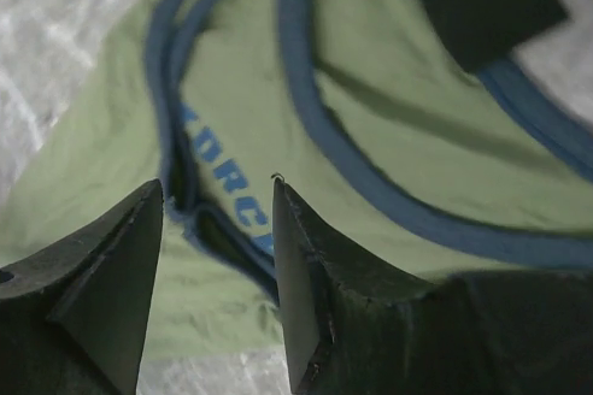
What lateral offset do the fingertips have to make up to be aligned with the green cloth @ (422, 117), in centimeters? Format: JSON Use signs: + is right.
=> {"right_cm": 8.9}
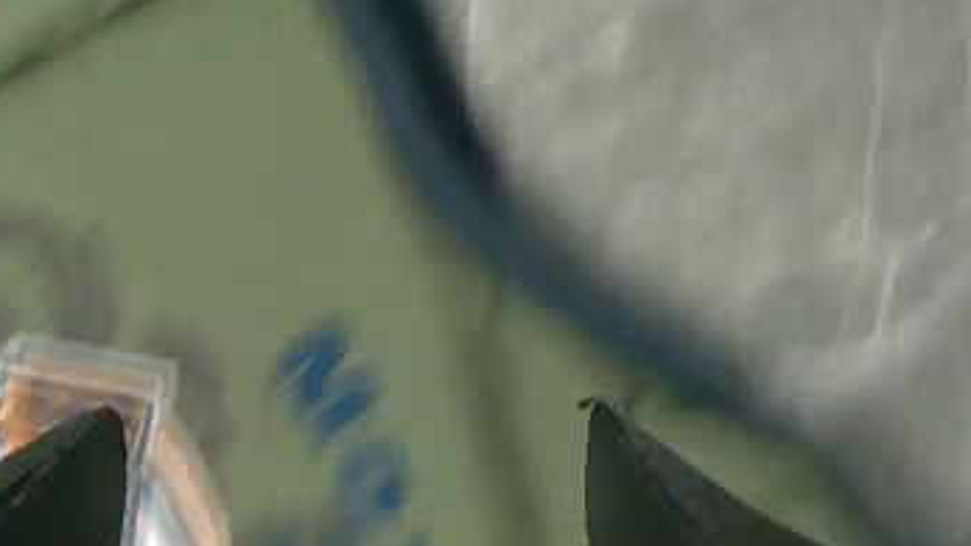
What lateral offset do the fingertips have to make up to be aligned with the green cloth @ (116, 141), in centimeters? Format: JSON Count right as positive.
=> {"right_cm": -7.9}
